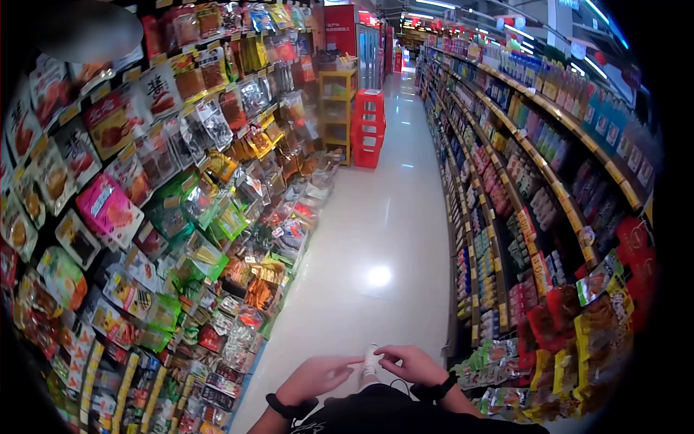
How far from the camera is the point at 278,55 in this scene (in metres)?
1.486

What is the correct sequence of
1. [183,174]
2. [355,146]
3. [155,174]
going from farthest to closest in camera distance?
1. [355,146]
2. [183,174]
3. [155,174]

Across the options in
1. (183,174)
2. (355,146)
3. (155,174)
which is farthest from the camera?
(355,146)

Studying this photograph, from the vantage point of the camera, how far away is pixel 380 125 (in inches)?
98.83

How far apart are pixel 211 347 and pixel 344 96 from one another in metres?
2.794

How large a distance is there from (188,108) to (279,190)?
4.328ft

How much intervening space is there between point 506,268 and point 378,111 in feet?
7.235

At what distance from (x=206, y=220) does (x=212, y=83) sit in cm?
74.4

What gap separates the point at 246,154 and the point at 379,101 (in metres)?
1.765

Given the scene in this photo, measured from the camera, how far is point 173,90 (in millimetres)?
689

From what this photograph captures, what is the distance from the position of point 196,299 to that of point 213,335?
423mm

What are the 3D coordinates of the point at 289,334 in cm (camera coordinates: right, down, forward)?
(-40.6, 118.4, 189.5)

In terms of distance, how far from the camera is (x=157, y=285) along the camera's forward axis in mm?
810

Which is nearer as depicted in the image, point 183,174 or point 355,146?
point 183,174

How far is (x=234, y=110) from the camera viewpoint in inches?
44.49

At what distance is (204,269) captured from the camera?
3.629 ft

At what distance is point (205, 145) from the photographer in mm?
1038

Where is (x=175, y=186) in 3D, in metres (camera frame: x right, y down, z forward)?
(-0.840, -0.141, 0.968)

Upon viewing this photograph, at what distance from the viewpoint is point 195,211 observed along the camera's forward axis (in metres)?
0.988

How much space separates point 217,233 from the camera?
1.306m

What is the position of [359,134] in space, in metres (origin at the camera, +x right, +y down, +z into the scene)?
(0.359, -1.009, 2.730)
